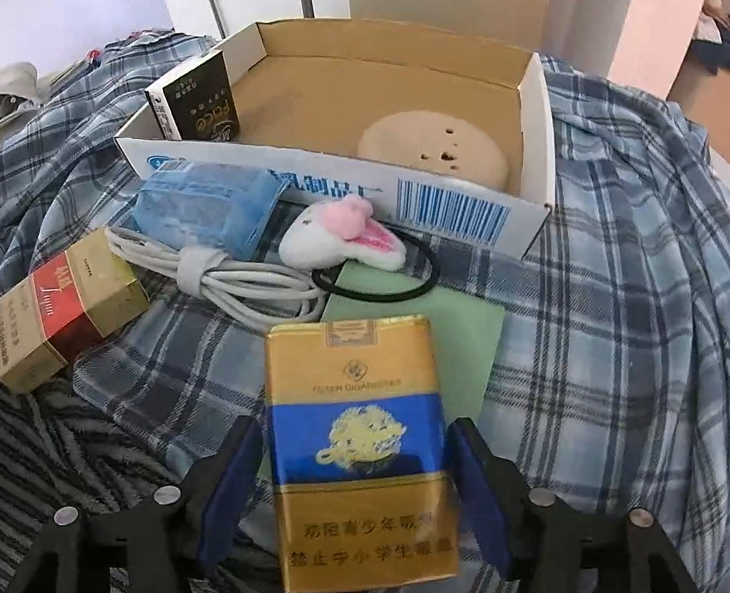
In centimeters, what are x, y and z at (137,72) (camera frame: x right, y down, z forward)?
(-22.4, -23.4, 26.9)

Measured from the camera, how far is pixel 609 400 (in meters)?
0.131

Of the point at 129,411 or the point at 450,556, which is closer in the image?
the point at 450,556

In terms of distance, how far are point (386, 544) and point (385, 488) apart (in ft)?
0.057

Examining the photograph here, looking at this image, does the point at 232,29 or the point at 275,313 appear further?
the point at 232,29

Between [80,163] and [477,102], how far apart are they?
29.7cm

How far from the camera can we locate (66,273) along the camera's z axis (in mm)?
139

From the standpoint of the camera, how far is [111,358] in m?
0.142

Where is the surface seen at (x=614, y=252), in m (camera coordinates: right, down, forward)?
(0.138, -0.027, 0.170)

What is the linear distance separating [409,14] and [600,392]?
1.001 m

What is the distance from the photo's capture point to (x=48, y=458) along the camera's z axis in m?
0.097

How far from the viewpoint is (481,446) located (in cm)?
9.4

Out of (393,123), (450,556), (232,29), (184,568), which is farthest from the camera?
(232,29)

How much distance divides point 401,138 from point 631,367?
0.164 meters

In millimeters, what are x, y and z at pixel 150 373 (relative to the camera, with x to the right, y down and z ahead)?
(-95, 33, 142)

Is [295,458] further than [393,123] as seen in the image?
No

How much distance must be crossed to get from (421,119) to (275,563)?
226mm

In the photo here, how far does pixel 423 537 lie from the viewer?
0.089 metres

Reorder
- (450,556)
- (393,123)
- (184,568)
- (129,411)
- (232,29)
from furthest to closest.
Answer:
(232,29)
(393,123)
(129,411)
(450,556)
(184,568)

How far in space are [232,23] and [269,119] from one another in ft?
5.110

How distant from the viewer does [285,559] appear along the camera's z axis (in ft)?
0.276

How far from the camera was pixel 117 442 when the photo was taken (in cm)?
11.2

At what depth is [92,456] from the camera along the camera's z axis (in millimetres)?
103
